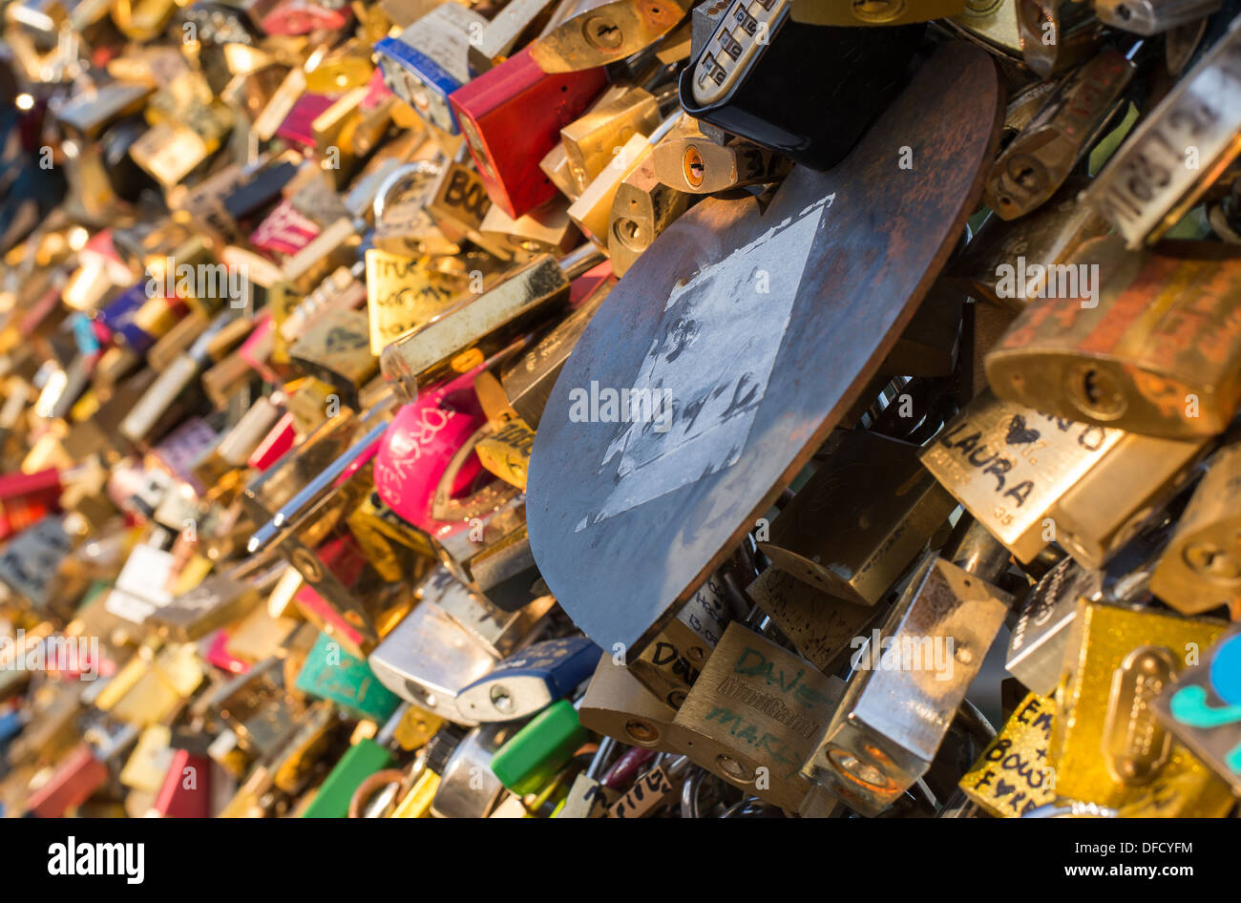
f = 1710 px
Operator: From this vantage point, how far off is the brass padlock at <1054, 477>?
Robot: 319 mm.
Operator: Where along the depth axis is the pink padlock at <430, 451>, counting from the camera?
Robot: 451 mm.
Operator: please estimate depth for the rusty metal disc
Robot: 335 mm.
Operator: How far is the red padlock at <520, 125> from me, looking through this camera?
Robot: 445 mm.
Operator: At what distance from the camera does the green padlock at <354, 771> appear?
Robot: 501 mm.
